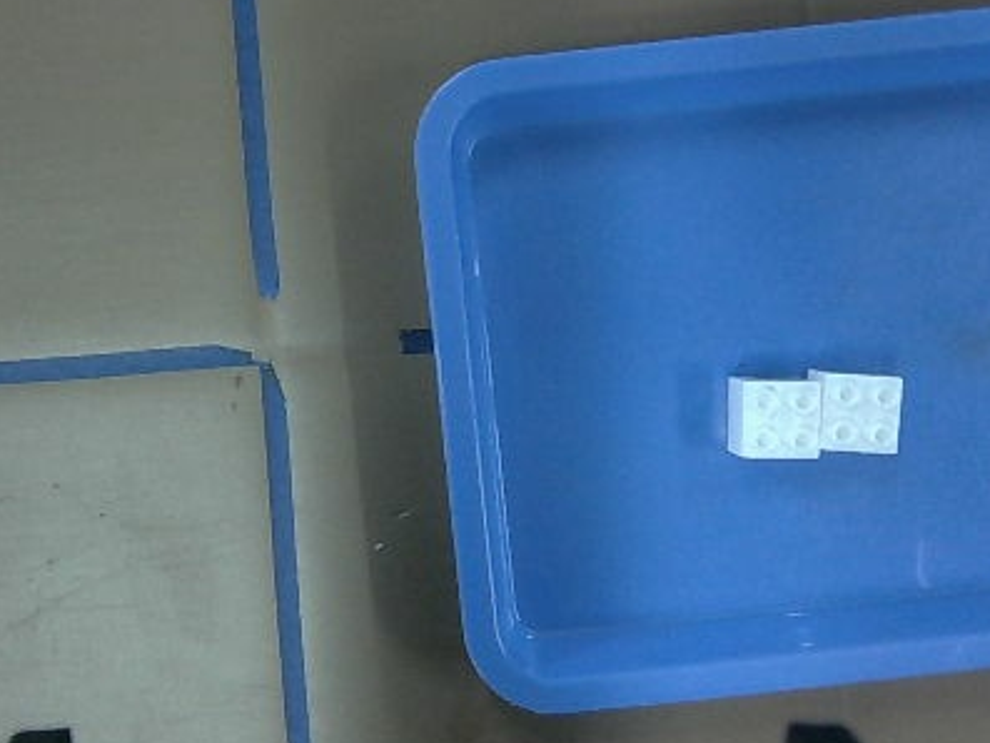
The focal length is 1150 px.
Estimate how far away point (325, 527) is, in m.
0.500
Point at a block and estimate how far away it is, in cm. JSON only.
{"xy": [774, 417], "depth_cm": 47.8}
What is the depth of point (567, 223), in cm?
49.2
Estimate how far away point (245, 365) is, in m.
0.498
